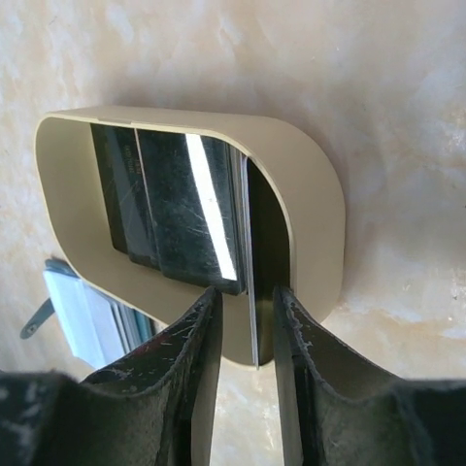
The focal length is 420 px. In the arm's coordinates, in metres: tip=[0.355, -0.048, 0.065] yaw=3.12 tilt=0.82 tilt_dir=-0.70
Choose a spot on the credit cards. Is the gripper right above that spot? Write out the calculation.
Credit cards: at (249, 244)
Where the gripper would land: (286, 270)
Error right in the picture ≈ -0.012 m
Error up in the picture ≈ 0.011 m
Picture right, in the arm's axes = (cos(yaw), sin(yaw)) = (cos(3.12), sin(3.12)) = (-1.000, 0.022)
Picture up, in the arm's axes = (-sin(yaw), cos(yaw)) = (-0.022, -1.000)
Move = error right × picture right + error up × picture up = -0.012 × (-1.000, 0.022) + 0.011 × (-0.022, -1.000) = (0.012, -0.011) m
New position = tip + move = (0.355, -0.048) + (0.012, -0.011) = (0.367, -0.059) m
Distance to move = √(0.012² + (-0.011)²) = 0.016 m
Lined up (within 0.02 m)? 0.016 < 0.02, so yes
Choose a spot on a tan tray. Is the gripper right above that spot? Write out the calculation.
Tan tray: at (314, 194)
Where the gripper would land: (286, 270)
Error right in the picture ≈ 0.009 m
Error up in the picture ≈ 0.032 m
Picture right, in the arm's axes = (cos(yaw), sin(yaw)) = (cos(3.12), sin(3.12)) = (-1.000, 0.022)
Picture up, in the arm's axes = (-sin(yaw), cos(yaw)) = (-0.022, -1.000)
Move = error right × picture right + error up × picture up = 0.009 × (-1.000, 0.022) + 0.032 × (-0.022, -1.000) = (-0.010, -0.032) m
New position = tip + move = (0.355, -0.048) + (-0.010, -0.032) = (0.345, -0.080) m
Distance to move = √((-0.010)² + (-0.032)²) = 0.034 m
Lined up (within 0.02 m)? 0.034 ≥ 0.02, so no
